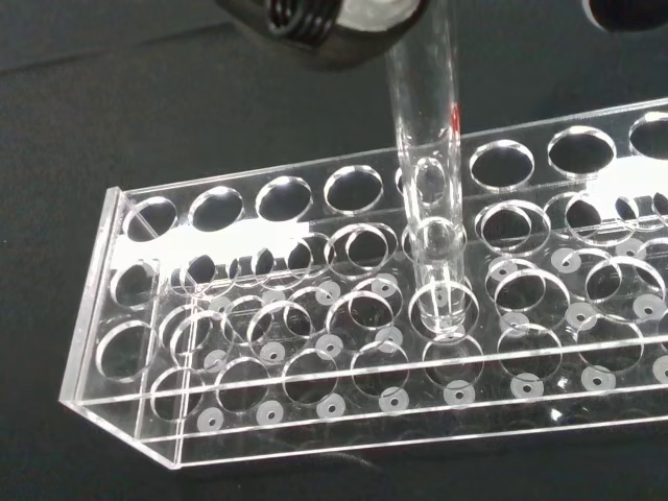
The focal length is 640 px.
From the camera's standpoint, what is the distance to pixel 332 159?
219 millimetres

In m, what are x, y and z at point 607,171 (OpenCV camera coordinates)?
(0.084, -0.025, 0.199)

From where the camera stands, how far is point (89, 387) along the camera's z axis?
7.52 inches

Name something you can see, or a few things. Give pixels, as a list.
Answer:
- clear glass test tube (424, 124)

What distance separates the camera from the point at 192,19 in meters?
0.399

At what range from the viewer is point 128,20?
16.27 inches

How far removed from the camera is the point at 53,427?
0.884 feet

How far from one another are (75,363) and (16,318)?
0.134m

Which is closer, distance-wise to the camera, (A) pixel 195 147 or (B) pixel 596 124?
(B) pixel 596 124

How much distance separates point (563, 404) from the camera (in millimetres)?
227

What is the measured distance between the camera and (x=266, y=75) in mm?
356

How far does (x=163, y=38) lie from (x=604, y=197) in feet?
0.968

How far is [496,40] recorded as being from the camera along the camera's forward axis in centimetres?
33.0

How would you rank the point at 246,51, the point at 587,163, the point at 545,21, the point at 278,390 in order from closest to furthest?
the point at 278,390
the point at 587,163
the point at 545,21
the point at 246,51

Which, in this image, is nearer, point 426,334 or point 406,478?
point 426,334

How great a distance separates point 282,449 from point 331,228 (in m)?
0.090

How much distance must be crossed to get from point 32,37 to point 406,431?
1.199ft

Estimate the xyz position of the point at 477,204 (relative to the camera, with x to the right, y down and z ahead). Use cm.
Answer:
(4.4, -1.5, 20.2)
